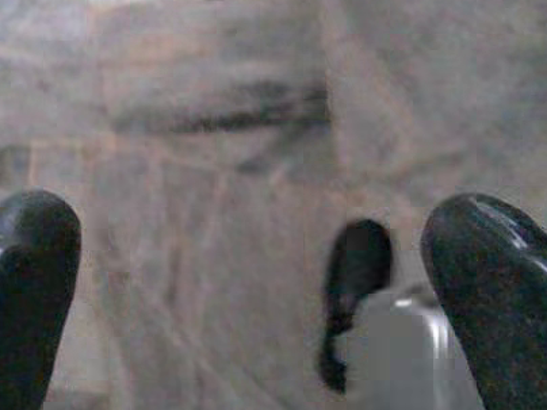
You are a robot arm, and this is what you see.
1. What's the length of the vector from the spot at column 37, row 77 to the spot at column 447, row 157 in inches? Reply in plain English.
Taking depth into account, the spot at column 37, row 77 and the spot at column 447, row 157 are 19.6 inches apart.
2. Need depth of the spot at column 142, row 196 from the camera. Use inches. Reply in plain English.
The distance from the camera to the spot at column 142, row 196 is 25.6 inches.
3. How far does the spot at column 244, row 149 lie from the point of view of this shot in inches? Reply in plain English.
The camera sees the spot at column 244, row 149 at a depth of 25.2 inches.
4. Has the spot at column 48, row 141 got more than 40 inches of space between it and the camera?
No
